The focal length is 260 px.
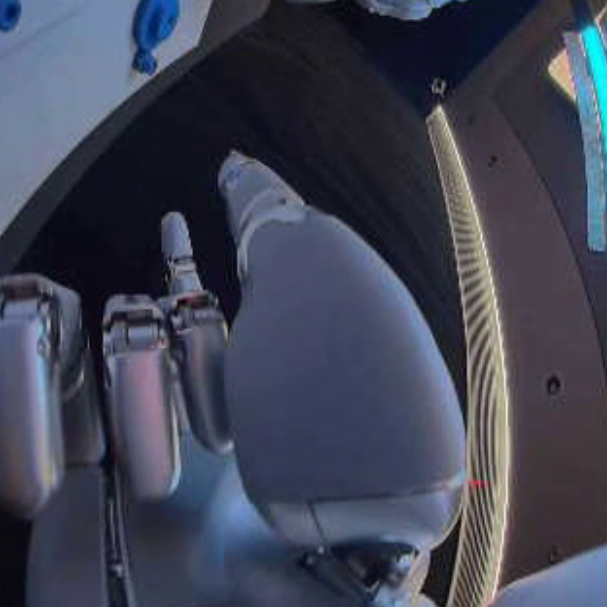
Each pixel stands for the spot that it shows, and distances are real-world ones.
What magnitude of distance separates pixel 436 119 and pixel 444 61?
1.534 ft

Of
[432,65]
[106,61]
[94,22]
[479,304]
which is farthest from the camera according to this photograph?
[432,65]

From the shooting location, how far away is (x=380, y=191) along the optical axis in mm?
1294

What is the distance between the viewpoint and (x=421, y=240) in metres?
1.44

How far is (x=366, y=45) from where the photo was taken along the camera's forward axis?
202.0 cm

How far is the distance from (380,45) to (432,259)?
1787 millimetres

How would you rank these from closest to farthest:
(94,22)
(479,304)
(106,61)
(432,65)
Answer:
(94,22) → (106,61) → (479,304) → (432,65)

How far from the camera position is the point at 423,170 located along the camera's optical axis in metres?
1.80

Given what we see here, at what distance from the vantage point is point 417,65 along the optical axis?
204.1 cm

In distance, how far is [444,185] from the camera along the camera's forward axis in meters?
1.92

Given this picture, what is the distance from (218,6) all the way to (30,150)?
342mm

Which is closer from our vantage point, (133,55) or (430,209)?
(133,55)

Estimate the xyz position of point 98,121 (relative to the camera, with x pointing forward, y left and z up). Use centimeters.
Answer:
(17.6, 19.3, 14.1)

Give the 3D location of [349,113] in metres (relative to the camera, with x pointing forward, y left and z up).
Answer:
(1.333, -0.289, 0.839)

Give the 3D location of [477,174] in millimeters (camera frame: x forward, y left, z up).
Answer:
(1655, -1316, 706)

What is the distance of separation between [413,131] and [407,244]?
116.1cm

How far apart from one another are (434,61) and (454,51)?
0.21m

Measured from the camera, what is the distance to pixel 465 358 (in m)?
1.40

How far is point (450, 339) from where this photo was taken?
1.39m

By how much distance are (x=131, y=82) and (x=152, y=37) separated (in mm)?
54

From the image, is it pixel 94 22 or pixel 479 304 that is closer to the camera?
pixel 94 22

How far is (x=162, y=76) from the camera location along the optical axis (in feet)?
0.87

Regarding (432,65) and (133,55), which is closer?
(133,55)
